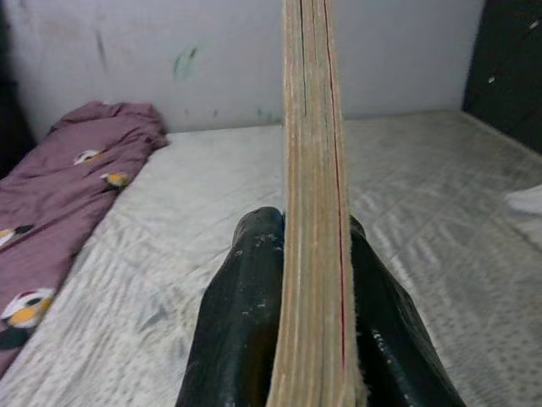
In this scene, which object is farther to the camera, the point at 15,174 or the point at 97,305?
the point at 15,174

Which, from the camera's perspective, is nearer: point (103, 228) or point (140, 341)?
point (140, 341)

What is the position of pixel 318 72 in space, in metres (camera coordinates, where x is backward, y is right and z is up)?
(-0.081, 0.010, 0.031)

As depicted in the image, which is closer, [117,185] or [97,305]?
[97,305]

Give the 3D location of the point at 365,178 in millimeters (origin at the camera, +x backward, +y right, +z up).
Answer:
(-975, 257, 69)

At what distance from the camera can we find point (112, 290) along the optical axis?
676mm

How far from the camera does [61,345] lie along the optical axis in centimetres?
57.6

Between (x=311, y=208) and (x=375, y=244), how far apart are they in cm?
70.0

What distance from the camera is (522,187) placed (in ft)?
2.897

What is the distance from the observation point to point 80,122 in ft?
4.310

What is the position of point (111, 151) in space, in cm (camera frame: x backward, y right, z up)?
(-117.4, -56.1, 17.6)

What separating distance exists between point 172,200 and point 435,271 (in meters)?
0.676

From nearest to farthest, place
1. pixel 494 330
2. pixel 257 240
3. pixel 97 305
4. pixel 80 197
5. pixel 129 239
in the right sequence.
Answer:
1. pixel 257 240
2. pixel 494 330
3. pixel 97 305
4. pixel 129 239
5. pixel 80 197

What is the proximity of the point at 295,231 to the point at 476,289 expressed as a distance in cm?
66.7

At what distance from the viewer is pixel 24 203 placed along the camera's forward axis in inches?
36.82

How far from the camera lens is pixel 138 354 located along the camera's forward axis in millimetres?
547

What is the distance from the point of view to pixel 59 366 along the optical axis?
0.541 meters

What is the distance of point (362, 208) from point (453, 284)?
0.285 m

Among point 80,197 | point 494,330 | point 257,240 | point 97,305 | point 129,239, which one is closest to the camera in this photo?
point 257,240

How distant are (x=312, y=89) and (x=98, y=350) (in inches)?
24.65

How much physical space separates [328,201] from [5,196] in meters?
1.222

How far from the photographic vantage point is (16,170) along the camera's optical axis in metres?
1.107

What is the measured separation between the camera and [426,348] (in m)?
0.065
